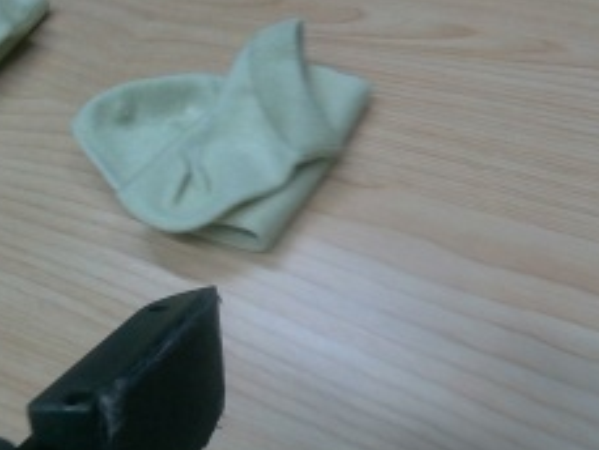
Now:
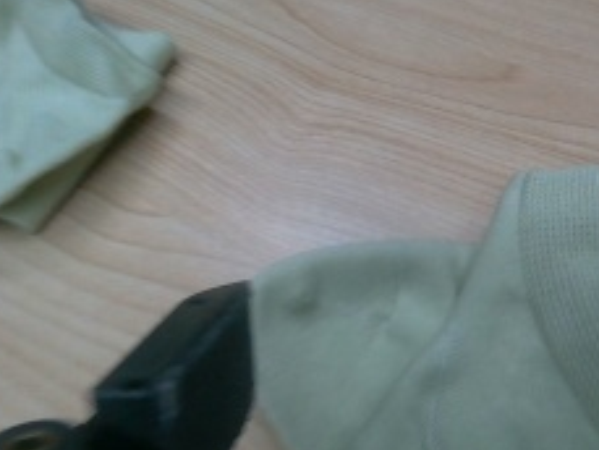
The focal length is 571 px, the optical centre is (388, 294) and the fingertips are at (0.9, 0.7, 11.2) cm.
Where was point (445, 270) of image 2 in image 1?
[210, 86]
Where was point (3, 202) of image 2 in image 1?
out of view
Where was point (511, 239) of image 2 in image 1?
[244, 62]
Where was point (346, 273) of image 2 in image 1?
[150, 93]
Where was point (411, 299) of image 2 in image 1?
[193, 110]
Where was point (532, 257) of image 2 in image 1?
[255, 68]
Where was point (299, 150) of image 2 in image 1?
[134, 54]
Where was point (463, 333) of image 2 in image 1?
[218, 112]
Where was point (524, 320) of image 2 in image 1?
[252, 102]
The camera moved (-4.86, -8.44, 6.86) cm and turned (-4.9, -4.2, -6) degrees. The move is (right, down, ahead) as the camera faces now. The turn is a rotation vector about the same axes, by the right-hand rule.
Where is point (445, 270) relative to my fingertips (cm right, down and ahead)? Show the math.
Same point in image 1: (210, 86)
Lens distortion: small
With the camera's turn undone = (210, 86) rotated by (4.9, 4.2, 6) degrees = (275, 18)
Shift in y = 18 - 270 = -252 px
Pixels from centre = 18 - 294 = -276 px
Depth = (focal length × move down - pixels from centre × move ahead) / shift = (571 × (-8.44) - (-276) × 6.86) / (-252) = (-4819.24 - (-1893.36)) / (-252) = -2925.88 / (-252) = 11.6 cm
Right of the camera = (x - centre x) × depth / focal length = (445 - 388) × 11.6 / 571 = 1.2 cm
Down from the camera = (y - centre y) × depth / focal length = (270 - 294) × 11.6 / 571 = -0.5 cm
Offset = (right, down, depth) - fingertips = (1.2, -0.5, 11.6) - (0.9, 0.7, 11.2) = (0.3, -1.2, 0.4) cm
Between the fingers? maybe
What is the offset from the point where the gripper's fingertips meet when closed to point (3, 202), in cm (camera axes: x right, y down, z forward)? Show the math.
Same point in image 1: out of view, so can't triangulate
Depth ≈ 15.0 cm
Right of the camera = (x - centre x) × depth / focal length = (3 - 388) × 15.0 / 571 = -10.1 cm
Down from the camera = (y - centre y) × depth / focal length = (202 - 294) × 15.0 / 571 = -2.4 cm
Offset = (right, down, depth) - fingertips = (-10.1, -2.4, 15.0) - (0.9, 0.7, 11.2) = (-11.0, -3.1, 3.8) cm
Between the fingers? no
